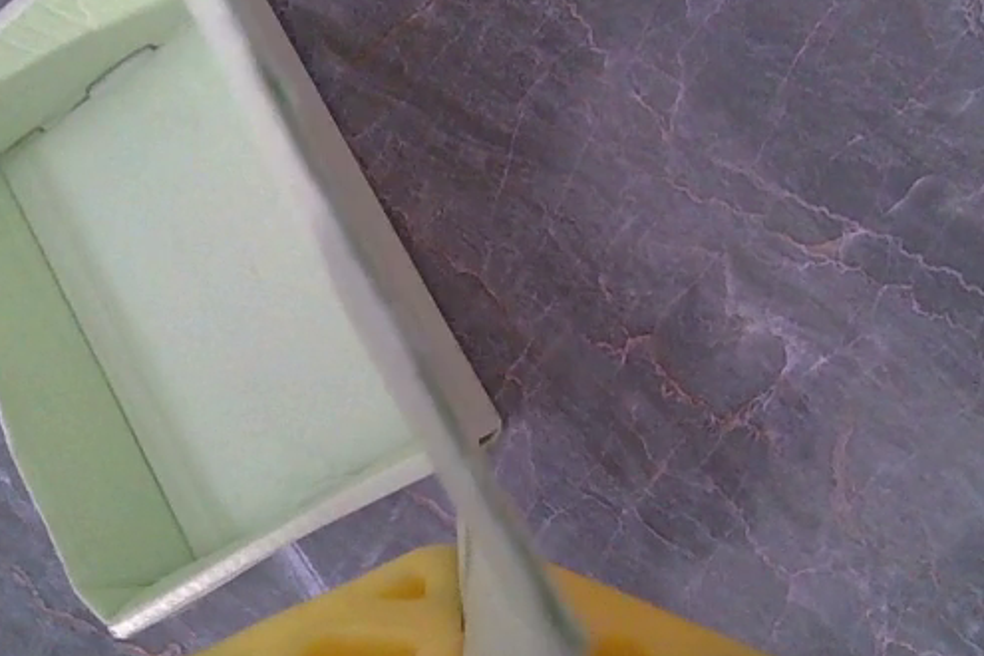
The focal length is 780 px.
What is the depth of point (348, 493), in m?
0.174
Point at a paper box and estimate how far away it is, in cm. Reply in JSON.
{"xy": [138, 291], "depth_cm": 22.7}
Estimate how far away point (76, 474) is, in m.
0.206
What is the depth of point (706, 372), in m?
0.195
